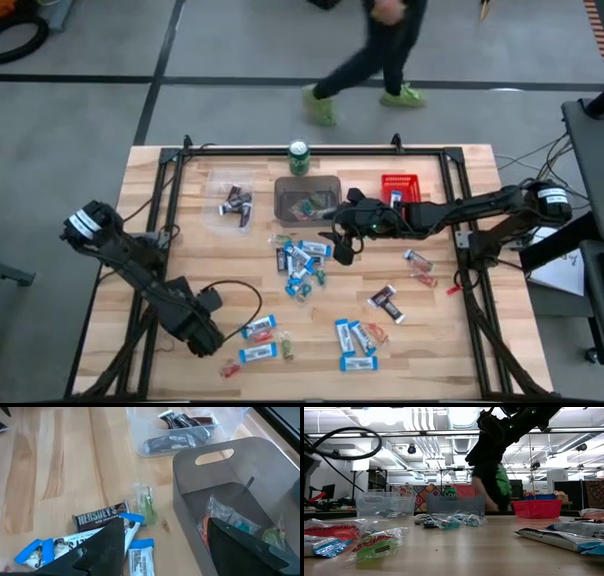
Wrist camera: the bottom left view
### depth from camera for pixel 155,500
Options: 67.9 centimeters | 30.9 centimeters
30.9 centimeters

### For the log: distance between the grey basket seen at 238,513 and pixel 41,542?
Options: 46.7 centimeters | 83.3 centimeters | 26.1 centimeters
26.1 centimeters

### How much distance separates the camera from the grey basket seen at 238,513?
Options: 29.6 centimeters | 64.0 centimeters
29.6 centimeters

